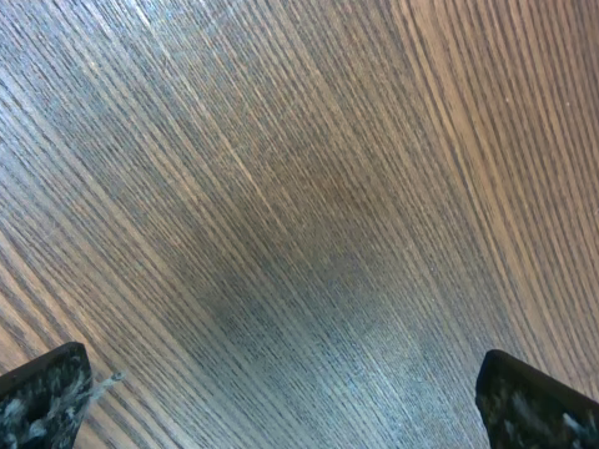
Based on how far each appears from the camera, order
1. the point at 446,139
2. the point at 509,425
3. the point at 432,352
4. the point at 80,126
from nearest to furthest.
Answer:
1. the point at 509,425
2. the point at 80,126
3. the point at 446,139
4. the point at 432,352

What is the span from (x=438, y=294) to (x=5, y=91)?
0.458ft

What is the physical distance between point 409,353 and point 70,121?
128 millimetres

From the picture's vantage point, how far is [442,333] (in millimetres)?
143

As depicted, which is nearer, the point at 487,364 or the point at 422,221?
the point at 487,364

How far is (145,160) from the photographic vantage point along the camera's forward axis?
110 millimetres

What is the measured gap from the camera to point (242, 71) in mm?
108

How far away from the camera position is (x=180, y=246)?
0.386ft

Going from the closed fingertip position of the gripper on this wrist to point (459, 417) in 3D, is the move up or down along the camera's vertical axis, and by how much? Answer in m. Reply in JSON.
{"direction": "down", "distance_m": 0.040}

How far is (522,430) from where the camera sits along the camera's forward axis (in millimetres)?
81

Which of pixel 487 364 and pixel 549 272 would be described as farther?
pixel 549 272

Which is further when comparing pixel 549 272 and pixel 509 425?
pixel 549 272

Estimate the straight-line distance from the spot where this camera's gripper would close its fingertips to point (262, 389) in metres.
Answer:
0.047

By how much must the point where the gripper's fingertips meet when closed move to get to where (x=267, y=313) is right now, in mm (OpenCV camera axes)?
(-7, -6, 33)

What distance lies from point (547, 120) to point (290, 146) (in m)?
0.083

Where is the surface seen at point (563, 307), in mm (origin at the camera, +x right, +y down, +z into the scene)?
(97, 30, 150)

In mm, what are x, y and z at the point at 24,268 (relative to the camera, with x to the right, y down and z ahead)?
(-78, 12, 111)

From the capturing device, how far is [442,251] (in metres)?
0.134

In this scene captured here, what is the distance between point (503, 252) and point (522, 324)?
0.031 m

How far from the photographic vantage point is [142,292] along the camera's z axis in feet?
0.391

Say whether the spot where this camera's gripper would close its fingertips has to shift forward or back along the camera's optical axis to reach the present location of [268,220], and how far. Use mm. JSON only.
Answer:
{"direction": "forward", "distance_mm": 26}

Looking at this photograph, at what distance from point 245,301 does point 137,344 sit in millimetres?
36

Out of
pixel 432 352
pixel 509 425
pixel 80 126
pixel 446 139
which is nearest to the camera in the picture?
pixel 509 425

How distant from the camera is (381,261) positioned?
13.1 centimetres

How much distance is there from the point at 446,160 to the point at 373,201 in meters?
0.026

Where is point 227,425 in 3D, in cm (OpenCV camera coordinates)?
(-2.5, 6.9, 13.7)

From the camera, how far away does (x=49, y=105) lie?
10.2 cm
